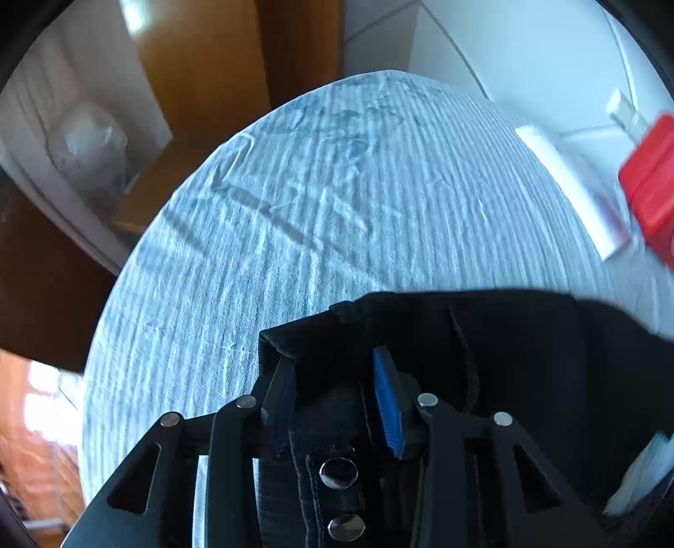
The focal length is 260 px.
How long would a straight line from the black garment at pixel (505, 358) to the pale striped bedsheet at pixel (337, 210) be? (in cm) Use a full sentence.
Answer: The straight-line distance between the black garment at pixel (505, 358) and the pale striped bedsheet at pixel (337, 210) is 13.7cm.
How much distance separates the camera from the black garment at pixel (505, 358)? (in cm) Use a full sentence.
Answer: In camera coordinates, the black garment at pixel (505, 358) has a depth of 12.0cm.
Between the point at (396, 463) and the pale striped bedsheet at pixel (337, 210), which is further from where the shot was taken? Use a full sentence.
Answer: In this photo, of the pale striped bedsheet at pixel (337, 210) and the point at (396, 463), the more distant one is the pale striped bedsheet at pixel (337, 210).
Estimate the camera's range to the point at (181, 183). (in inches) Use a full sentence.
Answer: The point at (181, 183) is at a depth of 16.9in.
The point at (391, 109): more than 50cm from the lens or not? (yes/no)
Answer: No
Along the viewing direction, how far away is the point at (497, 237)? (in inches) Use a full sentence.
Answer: The z-distance from the camera to the point at (497, 237) is 6.2in.
